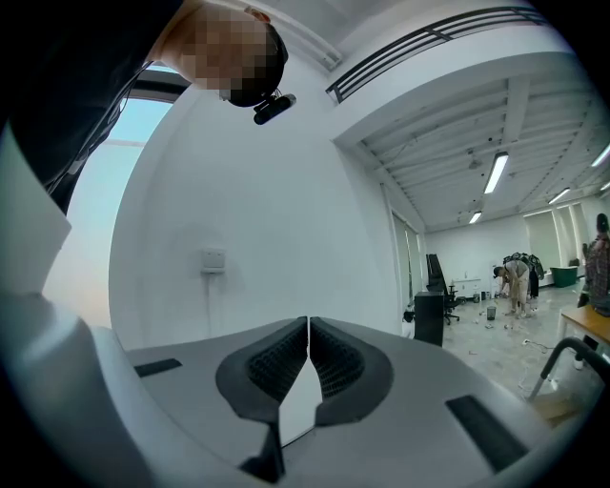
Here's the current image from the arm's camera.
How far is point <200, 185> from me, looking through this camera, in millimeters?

Approx. 462mm

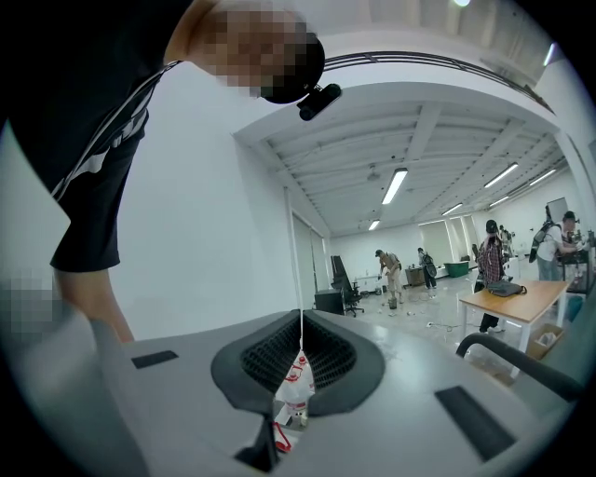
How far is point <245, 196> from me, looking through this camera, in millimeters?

Approx. 1113mm

